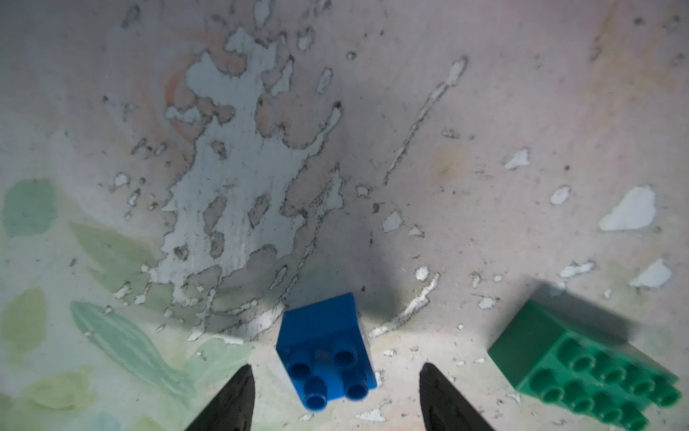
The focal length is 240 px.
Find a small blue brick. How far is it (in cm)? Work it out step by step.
Position in the image: (324, 347)
Edge pixels: (283, 366), (364, 343)
Size in the image = sqrt((364 - 283)^2 + (366 - 343)^2) = 84 px
True size ≈ 3.0 cm
Depth = focal length * true size / size in the image = 240 * 3.0 / 84 = 8.6 cm
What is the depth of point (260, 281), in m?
0.098
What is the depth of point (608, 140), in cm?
8.4
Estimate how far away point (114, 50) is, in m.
0.070
